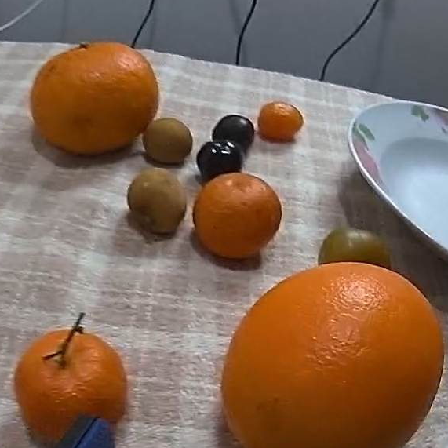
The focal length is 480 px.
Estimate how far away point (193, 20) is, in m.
0.494
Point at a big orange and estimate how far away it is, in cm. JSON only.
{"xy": [332, 373], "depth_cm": 12.3}
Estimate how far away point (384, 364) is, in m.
0.126
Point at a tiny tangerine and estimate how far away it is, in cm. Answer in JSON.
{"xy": [278, 121], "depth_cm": 28.7}
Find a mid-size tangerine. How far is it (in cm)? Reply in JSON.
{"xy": [236, 214], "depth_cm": 20.1}
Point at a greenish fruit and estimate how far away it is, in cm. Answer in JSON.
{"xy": [353, 246], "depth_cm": 20.5}
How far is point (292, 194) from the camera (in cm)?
26.4
